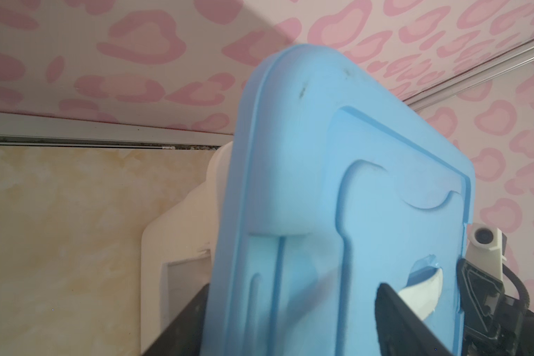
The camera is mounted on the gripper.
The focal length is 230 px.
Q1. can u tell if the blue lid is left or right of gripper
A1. right

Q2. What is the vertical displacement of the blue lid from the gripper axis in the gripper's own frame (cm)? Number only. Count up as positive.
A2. 2.7

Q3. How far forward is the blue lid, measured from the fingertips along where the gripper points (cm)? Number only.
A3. 2.6

